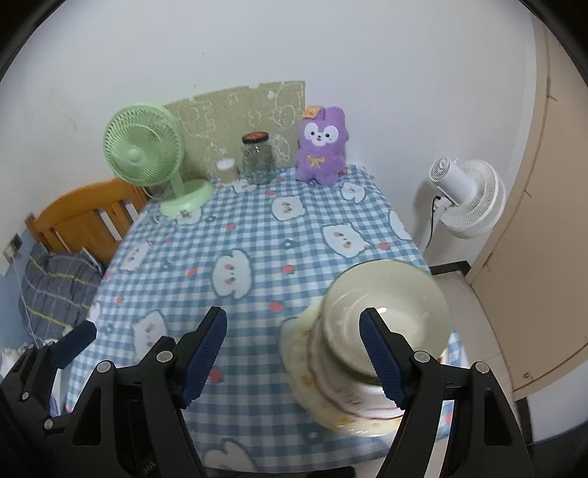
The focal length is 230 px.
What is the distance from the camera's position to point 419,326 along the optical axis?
199 mm

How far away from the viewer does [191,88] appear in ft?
1.496

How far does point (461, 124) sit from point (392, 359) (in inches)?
35.73

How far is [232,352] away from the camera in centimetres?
29.3

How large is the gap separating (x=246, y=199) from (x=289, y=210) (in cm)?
12.4

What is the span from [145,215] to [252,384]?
1.852ft

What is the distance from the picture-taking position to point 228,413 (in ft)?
0.757

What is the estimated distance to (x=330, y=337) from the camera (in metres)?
0.181

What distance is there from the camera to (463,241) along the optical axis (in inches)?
39.99

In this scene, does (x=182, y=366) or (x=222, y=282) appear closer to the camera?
(x=182, y=366)

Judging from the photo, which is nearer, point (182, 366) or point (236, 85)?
point (182, 366)

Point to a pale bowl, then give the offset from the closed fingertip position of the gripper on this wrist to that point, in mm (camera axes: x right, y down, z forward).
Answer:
[397,305], offset (113, 21, 94)

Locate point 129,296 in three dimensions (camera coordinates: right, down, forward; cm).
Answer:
(-33.0, 9.0, 36.5)

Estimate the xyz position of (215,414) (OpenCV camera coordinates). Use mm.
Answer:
(-101, 212, 228)

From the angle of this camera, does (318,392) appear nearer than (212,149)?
Yes

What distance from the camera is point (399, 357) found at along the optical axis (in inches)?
2.89

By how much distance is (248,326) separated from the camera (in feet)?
1.057

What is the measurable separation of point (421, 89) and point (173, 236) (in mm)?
831
